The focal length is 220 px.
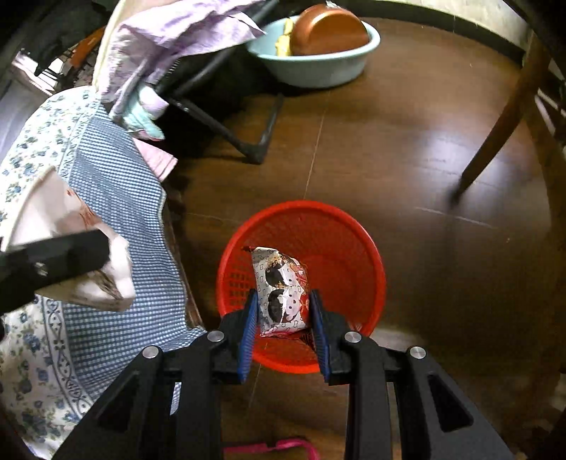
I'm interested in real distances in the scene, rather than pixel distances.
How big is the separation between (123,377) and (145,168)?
42.3 centimetres

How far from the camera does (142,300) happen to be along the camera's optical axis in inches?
9.44

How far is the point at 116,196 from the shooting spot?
0.948 ft

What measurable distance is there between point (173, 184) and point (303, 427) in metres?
0.749

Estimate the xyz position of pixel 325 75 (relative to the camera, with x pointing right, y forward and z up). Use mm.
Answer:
(107, 441, 434)

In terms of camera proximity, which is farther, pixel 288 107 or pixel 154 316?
pixel 288 107

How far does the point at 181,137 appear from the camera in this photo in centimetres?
66.6

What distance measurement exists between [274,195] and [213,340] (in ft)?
1.432

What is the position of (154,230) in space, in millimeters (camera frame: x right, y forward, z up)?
(-242, 355, 20)

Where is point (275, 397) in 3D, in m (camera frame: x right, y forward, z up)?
(-0.018, 0.375, -0.328)

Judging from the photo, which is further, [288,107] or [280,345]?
[288,107]

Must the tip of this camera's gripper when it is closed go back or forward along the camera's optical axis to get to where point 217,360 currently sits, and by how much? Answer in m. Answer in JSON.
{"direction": "back", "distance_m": 0.063}

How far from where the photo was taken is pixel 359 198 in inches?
16.63

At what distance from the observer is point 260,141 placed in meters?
0.516

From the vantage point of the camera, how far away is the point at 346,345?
0.073 m

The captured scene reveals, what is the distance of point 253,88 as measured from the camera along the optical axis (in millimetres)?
607

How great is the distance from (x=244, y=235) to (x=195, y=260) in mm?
298

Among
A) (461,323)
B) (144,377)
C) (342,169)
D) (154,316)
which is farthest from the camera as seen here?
(342,169)

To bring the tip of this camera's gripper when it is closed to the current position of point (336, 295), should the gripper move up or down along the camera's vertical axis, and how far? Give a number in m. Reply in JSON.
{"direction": "down", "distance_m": 0.045}

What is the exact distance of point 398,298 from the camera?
35.6 centimetres

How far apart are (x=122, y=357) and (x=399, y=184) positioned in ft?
1.803

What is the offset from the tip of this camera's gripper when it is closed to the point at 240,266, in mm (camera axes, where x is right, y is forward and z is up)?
(-62, 173, 2)

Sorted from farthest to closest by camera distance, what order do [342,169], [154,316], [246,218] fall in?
1. [246,218]
2. [342,169]
3. [154,316]

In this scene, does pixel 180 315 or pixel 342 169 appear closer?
pixel 180 315

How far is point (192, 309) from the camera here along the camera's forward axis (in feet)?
1.226

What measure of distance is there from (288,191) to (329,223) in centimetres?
23.3

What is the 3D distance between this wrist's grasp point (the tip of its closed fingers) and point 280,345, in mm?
184
